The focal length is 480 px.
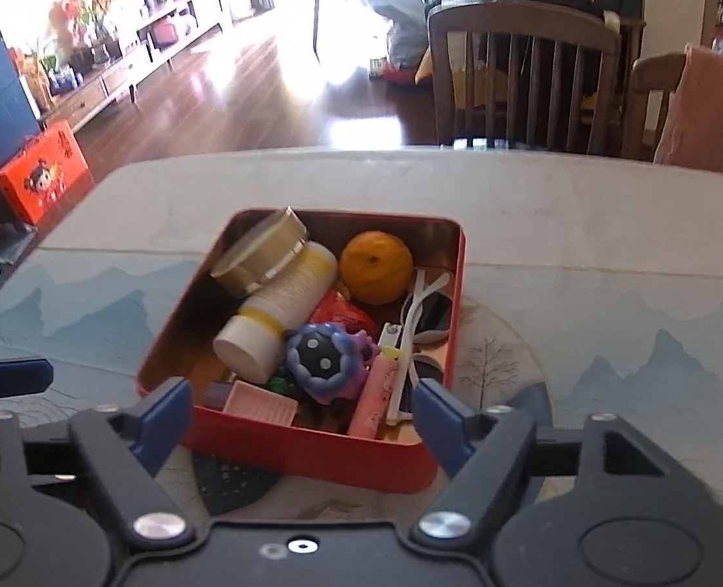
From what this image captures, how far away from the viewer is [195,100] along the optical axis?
2695 mm

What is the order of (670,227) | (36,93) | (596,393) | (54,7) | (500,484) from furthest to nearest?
1. (54,7)
2. (36,93)
3. (670,227)
4. (596,393)
5. (500,484)

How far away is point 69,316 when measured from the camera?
1.290 ft

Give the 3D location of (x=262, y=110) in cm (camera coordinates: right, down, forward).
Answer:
(-51.9, -99.1, 244.2)

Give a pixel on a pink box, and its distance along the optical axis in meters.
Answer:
[260,403], 0.287 meters

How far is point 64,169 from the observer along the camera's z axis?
6.479 ft

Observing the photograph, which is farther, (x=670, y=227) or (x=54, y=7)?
(x=54, y=7)

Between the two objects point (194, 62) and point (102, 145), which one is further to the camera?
point (194, 62)

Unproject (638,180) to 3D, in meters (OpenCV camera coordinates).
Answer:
(0.304, -0.118, 0.454)

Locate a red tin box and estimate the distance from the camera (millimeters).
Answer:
[315,452], 246 millimeters

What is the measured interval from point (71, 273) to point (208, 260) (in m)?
0.209

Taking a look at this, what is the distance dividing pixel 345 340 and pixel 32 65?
260.0 cm

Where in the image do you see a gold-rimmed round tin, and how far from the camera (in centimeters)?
[260,254], 31.0 centimeters

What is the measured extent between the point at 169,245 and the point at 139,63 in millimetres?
2949

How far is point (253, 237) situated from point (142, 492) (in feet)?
1.011

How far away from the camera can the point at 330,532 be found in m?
0.057

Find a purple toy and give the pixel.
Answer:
(328, 361)

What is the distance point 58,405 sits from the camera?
32.3 centimetres

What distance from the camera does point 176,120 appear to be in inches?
98.47

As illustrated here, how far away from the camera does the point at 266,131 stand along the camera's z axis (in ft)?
7.421

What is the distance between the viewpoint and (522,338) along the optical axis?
0.336 meters
